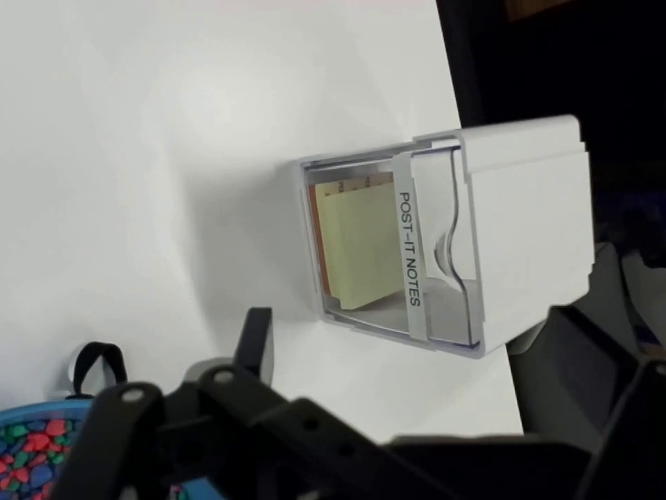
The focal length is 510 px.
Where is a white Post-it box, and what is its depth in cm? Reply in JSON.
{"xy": [454, 248], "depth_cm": 25.3}
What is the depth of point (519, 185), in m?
0.265
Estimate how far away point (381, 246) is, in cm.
33.7
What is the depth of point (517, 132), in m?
0.265
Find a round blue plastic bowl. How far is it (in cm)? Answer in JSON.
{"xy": [72, 408], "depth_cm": 21.4}
